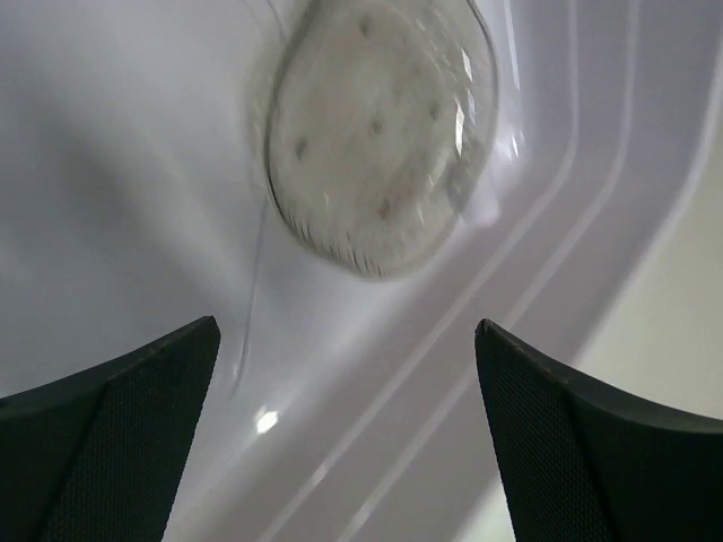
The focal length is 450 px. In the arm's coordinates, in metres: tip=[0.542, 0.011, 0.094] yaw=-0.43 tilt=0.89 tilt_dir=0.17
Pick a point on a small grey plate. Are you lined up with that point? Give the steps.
Small grey plate: pixel (379, 136)
Going straight down, the gripper lands at: (236, 267)
Error right in the image ~ 0.086 m
Error up in the image ~ 0.048 m
Image right, in the arm's axes = (cos(yaw), sin(yaw)) = (cos(-0.43), sin(-0.43)) = (0.909, -0.417)
Image up, in the arm's axes = (-sin(yaw), cos(yaw)) = (0.417, 0.909)
Move = error right * image right + error up * image up = 0.086 * (0.909, -0.417) + 0.048 * (0.417, 0.909) = (0.098, 0.008) m
New position = tip + move = (0.542, 0.011) + (0.098, 0.008) = (0.640, 0.019) m
Length of the move = sqrt(0.098**2 + 0.008**2) = 0.098 m
Lined up (within 0.02 m)? 0.098 >= 0.02, so no
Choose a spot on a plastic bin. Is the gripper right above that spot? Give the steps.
Plastic bin: pixel (588, 215)
Going straight down, the gripper lands at: (236, 267)
Error right in the image ~ 0.208 m
Error up in the image ~ -0.005 m, ignoring height (the point only appears above the landing spot because of the viewpoint)
Image right, in the arm's axes = (cos(yaw), sin(yaw)) = (cos(-0.43), sin(-0.43)) = (0.909, -0.417)
Image up, in the arm's axes = (-sin(yaw), cos(yaw)) = (0.417, 0.909)
Move = error right * image right + error up * image up = 0.208 * (0.909, -0.417) + (-0.005) * (0.417, 0.909) = (0.187, -0.091) m
New position = tip + move = (0.542, 0.011) + (0.187, -0.091) = (0.729, -0.080) m
Length of the move = sqrt(0.187**2 + (-0.091)**2) = 0.208 m
Lined up (within 0.02 m)? 0.208 >= 0.02, so no
